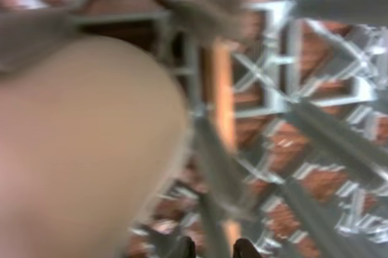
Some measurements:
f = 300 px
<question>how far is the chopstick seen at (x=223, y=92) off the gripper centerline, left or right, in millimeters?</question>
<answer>Right 5 millimetres.</answer>
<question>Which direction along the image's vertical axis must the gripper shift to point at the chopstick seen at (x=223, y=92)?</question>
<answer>Up.</answer>
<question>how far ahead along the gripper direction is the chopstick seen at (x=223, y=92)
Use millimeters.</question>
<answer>65 millimetres.</answer>
